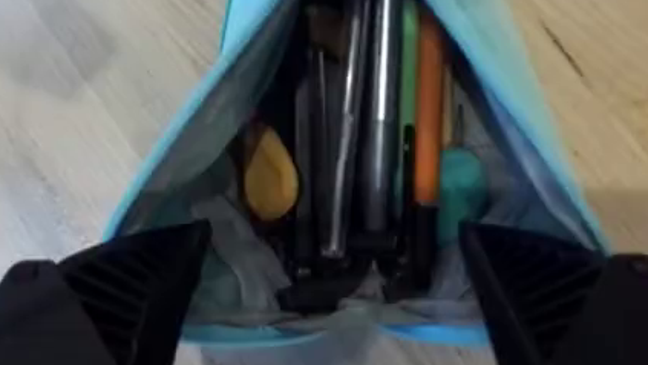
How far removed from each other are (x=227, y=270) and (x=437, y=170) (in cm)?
9.0

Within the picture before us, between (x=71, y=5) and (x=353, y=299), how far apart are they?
0.645 ft

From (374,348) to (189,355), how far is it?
0.289ft

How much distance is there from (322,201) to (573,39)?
5.14 inches

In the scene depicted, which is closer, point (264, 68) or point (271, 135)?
point (264, 68)

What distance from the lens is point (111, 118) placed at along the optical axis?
10.70 inches

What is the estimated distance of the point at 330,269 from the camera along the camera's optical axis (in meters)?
0.23

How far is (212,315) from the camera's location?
21.3cm

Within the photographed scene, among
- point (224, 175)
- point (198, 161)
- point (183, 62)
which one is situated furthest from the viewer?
point (183, 62)

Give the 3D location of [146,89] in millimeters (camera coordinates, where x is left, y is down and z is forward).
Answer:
(85, -44, 269)

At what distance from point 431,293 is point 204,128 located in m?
0.11

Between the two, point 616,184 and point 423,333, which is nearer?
point 423,333

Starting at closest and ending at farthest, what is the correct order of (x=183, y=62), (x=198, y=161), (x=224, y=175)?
(x=198, y=161) < (x=224, y=175) < (x=183, y=62)

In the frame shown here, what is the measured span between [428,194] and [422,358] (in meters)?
0.08

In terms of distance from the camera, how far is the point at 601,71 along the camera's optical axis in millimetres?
240

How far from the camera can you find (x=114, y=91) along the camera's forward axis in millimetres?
272

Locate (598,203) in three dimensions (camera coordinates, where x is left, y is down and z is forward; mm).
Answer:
(-118, 9, 240)

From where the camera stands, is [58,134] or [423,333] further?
[58,134]

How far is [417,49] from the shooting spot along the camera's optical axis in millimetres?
217

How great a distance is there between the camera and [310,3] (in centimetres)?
21.8

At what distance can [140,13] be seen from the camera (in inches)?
10.63

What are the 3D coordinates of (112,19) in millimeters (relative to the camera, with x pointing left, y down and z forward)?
(102, -79, 272)

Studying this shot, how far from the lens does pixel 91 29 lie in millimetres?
273
